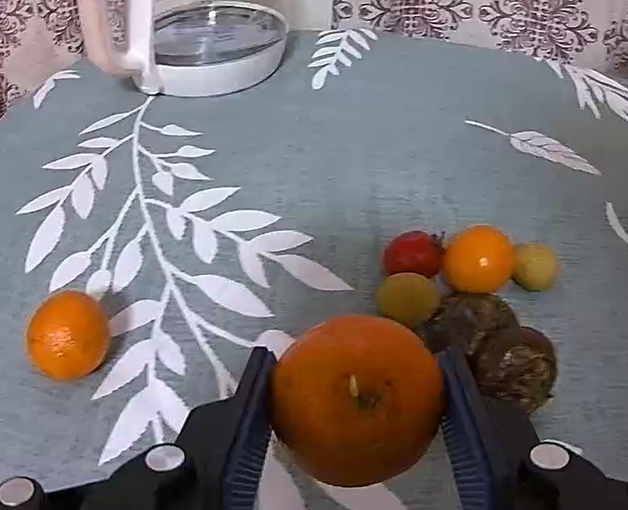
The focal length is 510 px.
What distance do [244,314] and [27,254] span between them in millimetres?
133

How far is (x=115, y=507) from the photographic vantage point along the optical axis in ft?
0.223

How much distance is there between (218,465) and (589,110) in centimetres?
48.3

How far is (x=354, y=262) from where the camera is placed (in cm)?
26.9

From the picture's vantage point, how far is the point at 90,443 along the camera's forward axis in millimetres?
186

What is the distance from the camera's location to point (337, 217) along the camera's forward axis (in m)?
0.295

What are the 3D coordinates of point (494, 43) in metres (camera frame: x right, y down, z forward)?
(0.217, -0.257, 0.556)

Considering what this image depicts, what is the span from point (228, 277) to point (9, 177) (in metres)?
0.184

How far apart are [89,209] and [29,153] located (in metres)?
0.095

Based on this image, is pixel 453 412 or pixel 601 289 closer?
pixel 453 412

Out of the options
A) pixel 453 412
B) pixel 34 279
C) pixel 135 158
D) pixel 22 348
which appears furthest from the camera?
pixel 135 158

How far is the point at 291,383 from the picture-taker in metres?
0.104

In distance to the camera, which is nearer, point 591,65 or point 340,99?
point 340,99

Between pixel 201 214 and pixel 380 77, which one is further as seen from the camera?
pixel 380 77

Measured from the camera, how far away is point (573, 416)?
0.200m

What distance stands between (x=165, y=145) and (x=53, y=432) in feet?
0.712

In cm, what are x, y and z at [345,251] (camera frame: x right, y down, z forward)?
(1.7, -0.2, 27.5)

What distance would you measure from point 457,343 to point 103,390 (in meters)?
0.155

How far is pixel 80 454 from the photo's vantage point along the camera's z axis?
0.594 feet

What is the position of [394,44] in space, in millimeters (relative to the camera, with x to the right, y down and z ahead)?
(81, -219, 495)

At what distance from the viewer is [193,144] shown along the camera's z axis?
345 mm

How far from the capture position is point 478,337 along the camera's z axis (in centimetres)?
20.9

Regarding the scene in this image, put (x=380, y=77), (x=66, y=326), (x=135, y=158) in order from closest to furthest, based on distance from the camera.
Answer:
(x=66, y=326) < (x=135, y=158) < (x=380, y=77)
